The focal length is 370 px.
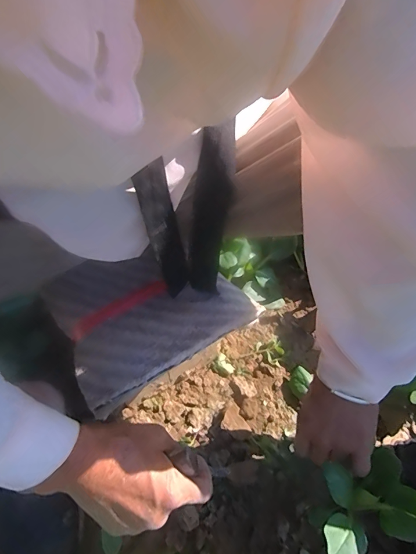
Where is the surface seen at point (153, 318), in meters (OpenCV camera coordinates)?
(-0.057, 0.044, 0.386)

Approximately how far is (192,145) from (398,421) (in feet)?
1.51

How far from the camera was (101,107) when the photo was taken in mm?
114

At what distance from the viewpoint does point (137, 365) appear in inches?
13.95

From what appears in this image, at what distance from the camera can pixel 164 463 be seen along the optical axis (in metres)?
0.30

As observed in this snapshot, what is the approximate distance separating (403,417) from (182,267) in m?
0.38

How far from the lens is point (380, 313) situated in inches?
10.00

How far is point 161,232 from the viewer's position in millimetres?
313

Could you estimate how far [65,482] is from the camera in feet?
0.90

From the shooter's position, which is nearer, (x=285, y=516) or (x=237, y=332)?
(x=285, y=516)

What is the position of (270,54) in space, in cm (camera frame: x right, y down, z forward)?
(2.1, -7.4, 12.3)

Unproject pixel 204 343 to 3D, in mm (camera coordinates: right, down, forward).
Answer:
(-3, 67, 367)

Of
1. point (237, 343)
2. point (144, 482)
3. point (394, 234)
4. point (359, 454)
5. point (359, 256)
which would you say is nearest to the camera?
point (394, 234)

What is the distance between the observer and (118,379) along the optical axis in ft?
1.14

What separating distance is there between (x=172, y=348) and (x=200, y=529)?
0.749ft

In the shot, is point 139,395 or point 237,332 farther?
point 237,332

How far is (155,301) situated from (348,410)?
0.23m

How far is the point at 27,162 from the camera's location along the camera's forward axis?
20.2 centimetres

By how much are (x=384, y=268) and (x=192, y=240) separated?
172 millimetres

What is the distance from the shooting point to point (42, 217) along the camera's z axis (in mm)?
280

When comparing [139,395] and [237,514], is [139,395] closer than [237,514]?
No

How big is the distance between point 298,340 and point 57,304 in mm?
358

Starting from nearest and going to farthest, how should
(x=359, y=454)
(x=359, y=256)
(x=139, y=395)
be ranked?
(x=359, y=256) < (x=359, y=454) < (x=139, y=395)
